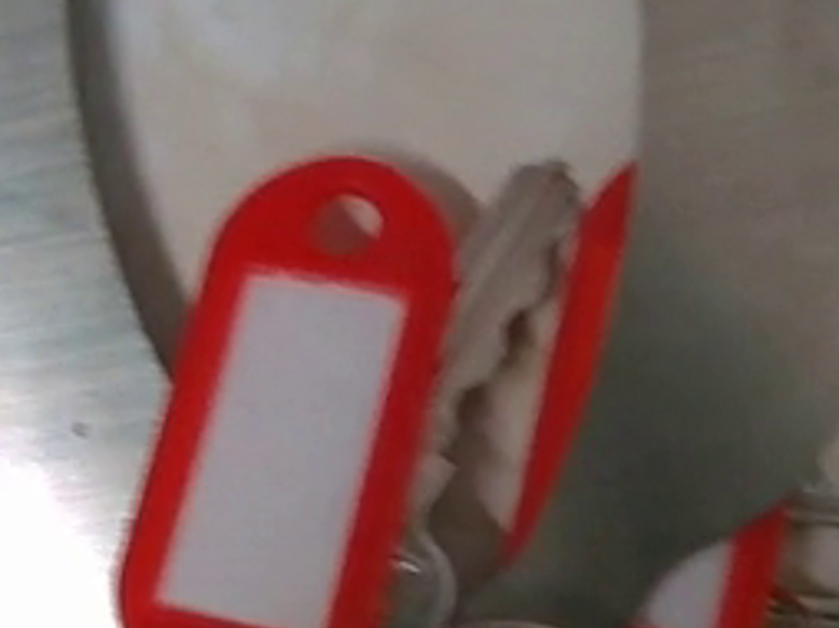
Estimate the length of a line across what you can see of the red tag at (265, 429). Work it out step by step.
True size ~ 2.2 cm
Opposite edges: (171, 405), (414, 468)
Size in the image = sqrt((414 - 171)**2 + (468 - 405)**2) = 251 px
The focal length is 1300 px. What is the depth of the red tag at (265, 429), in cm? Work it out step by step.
Depth = focal length * true size / size in the image = 1300 * 2.2 / 251 = 11.4 cm
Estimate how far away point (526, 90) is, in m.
0.116
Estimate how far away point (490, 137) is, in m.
0.116
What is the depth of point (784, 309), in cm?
10.8
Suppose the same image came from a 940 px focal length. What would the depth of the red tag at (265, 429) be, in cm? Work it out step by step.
Depth = focal length * true size / size in the image = 940 * 2.2 / 251 = 8.2 cm
